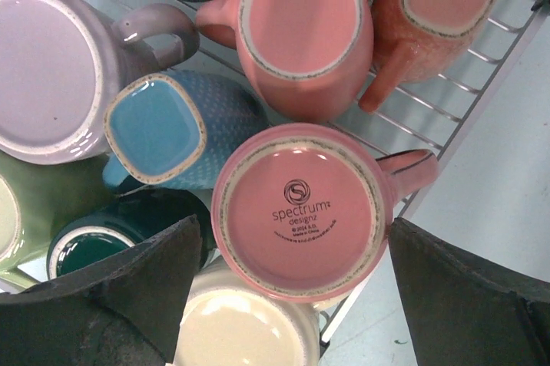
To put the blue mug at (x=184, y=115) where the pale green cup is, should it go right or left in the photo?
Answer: left
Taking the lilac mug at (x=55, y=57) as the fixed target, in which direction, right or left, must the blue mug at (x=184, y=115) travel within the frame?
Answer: left
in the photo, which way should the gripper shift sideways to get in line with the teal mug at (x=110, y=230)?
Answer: left
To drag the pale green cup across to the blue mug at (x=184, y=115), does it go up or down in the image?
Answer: up
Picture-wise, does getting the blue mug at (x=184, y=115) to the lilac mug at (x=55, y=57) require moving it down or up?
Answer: up
